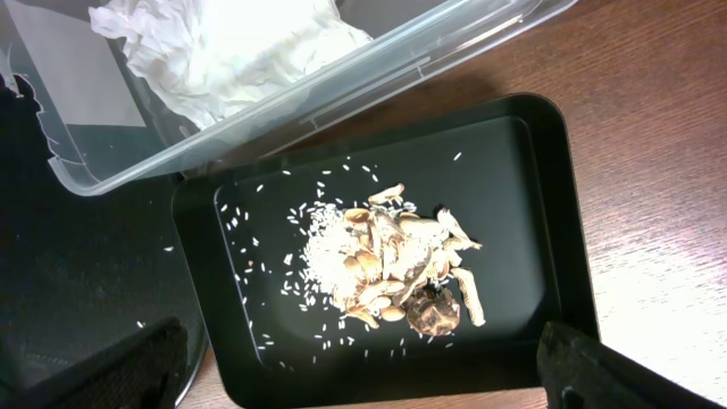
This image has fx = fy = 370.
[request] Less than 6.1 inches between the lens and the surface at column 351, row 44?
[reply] No
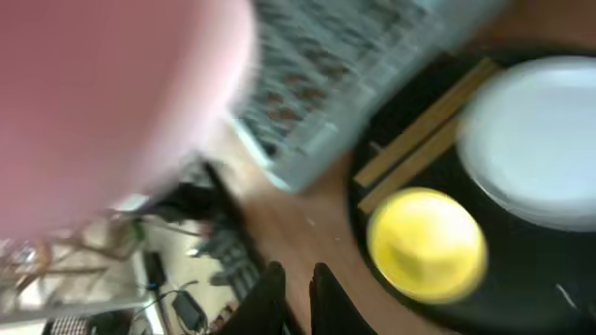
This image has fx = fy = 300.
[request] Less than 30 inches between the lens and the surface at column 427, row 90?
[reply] Yes
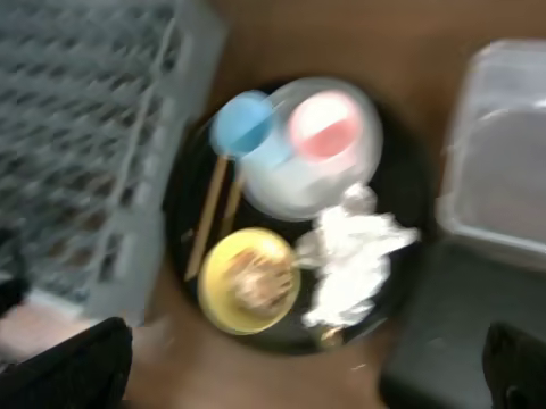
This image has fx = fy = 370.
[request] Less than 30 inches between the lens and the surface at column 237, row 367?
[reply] Yes
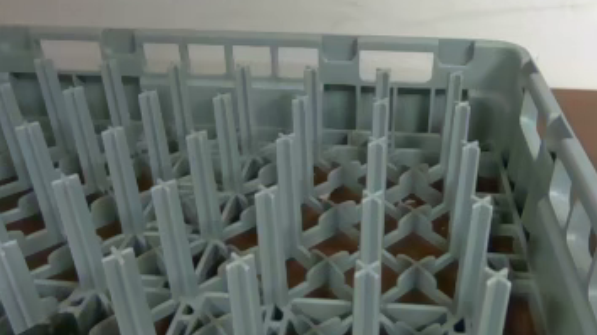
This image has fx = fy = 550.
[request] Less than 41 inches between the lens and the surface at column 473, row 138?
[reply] Yes
